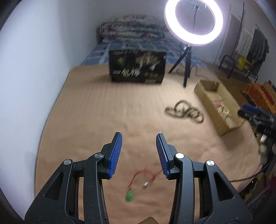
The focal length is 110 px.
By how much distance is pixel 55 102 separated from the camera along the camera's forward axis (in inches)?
14.52

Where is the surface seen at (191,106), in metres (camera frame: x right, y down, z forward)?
(0.207, -0.010, 0.380)

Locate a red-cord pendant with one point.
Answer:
(129,195)

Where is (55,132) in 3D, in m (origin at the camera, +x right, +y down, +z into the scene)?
(-0.279, 0.080, 0.271)

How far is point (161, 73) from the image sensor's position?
1.411 feet

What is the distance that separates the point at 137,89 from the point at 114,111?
14.3cm

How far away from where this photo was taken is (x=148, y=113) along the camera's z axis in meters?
0.356

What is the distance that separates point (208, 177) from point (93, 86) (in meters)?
0.479

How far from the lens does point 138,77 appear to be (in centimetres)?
44.4

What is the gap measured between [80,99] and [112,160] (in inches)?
14.71

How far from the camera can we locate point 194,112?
366 millimetres

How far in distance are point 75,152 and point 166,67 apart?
0.617 metres

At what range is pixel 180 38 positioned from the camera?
0.358 m

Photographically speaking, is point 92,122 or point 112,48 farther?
point 112,48

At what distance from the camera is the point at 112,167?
0.240 feet

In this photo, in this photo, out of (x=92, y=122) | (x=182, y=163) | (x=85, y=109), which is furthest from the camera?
(x=85, y=109)

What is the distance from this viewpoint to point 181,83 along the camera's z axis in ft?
1.614

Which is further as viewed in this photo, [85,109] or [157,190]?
[85,109]
